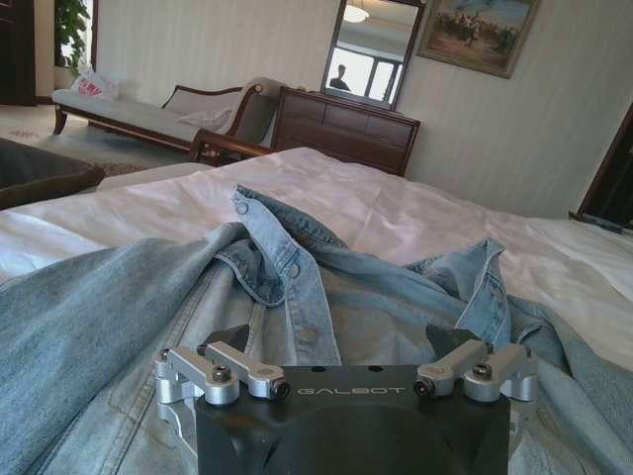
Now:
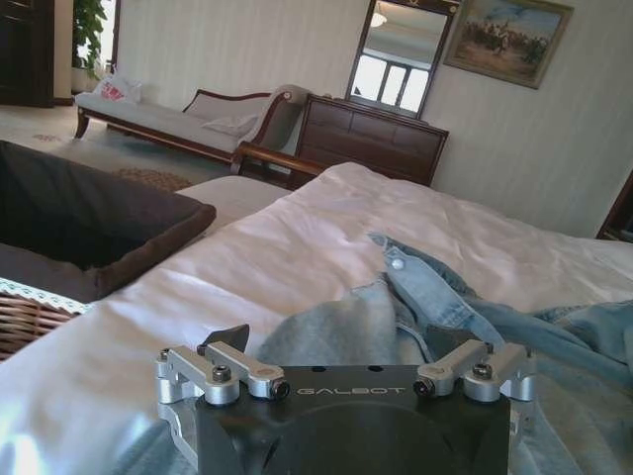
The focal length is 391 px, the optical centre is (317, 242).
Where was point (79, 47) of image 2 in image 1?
[63, 47]
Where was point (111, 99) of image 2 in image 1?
[88, 95]
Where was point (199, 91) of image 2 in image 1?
[177, 87]
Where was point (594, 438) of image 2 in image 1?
[386, 354]
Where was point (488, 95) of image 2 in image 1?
[461, 86]
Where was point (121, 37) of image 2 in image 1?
[99, 35]
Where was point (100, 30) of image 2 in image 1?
[83, 28]
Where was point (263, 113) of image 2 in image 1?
[236, 106]
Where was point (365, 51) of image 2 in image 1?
[339, 45]
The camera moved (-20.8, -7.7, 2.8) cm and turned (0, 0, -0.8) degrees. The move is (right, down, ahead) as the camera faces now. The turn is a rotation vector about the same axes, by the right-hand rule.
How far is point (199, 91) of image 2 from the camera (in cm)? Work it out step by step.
In image 1: (177, 87)
Lens distortion: small
With the camera's turn undone = (177, 87) rotated by (0, 0, 0.8) degrees = (179, 85)
Disparity in x = 179 - 199 = -20 px
Pixels from centre = 179 - 317 = -138 px
Depth = (focal length · move right - pixels from centre · move ahead) / disparity = (391 · (-20.8) - (-138) · 2.8) / (-20) = (-8132.8 - (-386.4)) / (-20) = -7746.4 / (-20) = 387.3 cm
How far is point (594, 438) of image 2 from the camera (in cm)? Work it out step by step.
In image 1: (386, 354)
Lens distortion: small
With the camera's turn undone = (386, 354) rotated by (0, 0, 0.8) degrees = (384, 355)
Disparity in x = 384 - 594 = -210 px
Pixels from centre = 384 - 317 = 67 px
Depth = (focal length · move right - pixels from centre · move ahead) / disparity = (391 · (-20.8) - 67 · 2.8) / (-210) = (-8132.8 - 187.6) / (-210) = -8320.4 / (-210) = 39.6 cm
